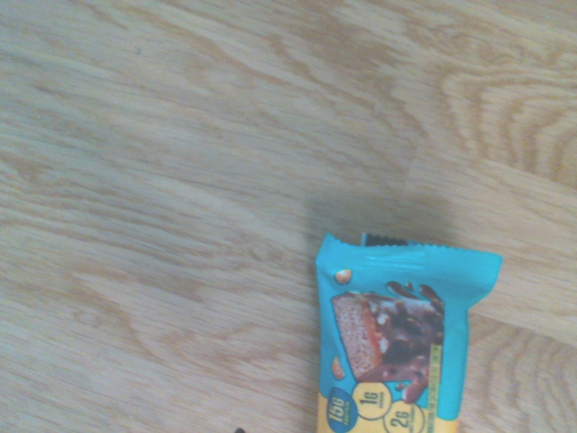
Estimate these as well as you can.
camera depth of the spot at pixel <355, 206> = 18.2 cm
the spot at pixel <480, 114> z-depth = 18.3 cm
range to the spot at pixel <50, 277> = 17.9 cm
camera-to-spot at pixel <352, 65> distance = 18.2 cm
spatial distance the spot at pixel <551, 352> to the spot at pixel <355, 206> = 8.1 cm
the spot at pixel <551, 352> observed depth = 18.4 cm
